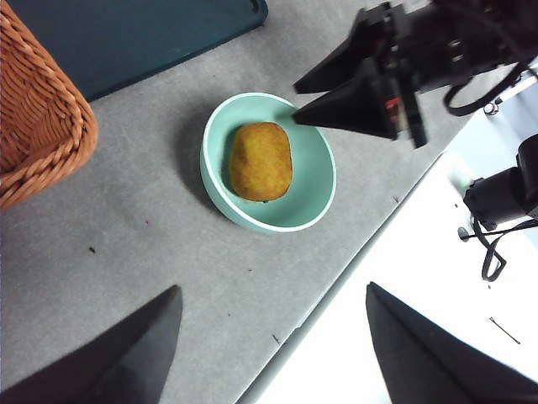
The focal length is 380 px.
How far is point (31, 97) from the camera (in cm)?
24.6
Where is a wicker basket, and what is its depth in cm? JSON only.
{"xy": [34, 110], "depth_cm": 25.0}
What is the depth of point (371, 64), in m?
0.278
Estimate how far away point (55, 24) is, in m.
0.309
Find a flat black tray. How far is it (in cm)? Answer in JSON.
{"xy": [127, 34], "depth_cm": 33.8}
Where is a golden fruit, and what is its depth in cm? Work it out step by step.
Location: (261, 161)
Edges: (261, 122), (261, 201)
Size in the image = 201 − 122 = 79 px
Real size ≈ 6.9 cm
Depth = focal length × real size / size in the image = 380 × 6.9 / 79 = 33.2 cm
